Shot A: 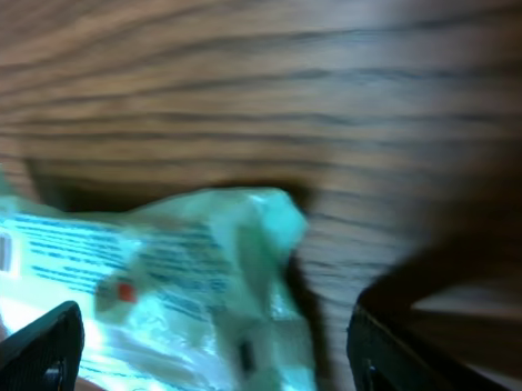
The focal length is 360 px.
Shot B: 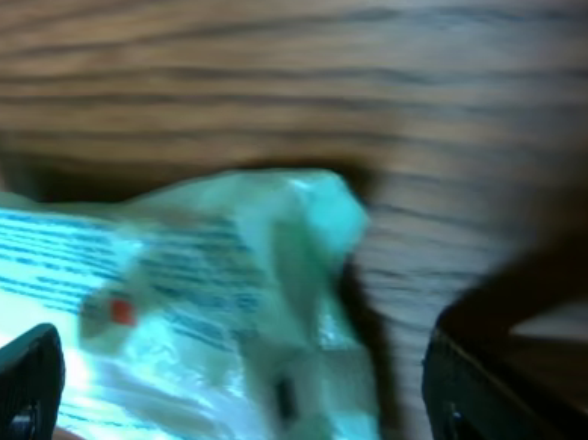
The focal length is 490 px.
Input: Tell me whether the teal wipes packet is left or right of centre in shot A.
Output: left
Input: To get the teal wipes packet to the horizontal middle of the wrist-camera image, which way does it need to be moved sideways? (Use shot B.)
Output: right
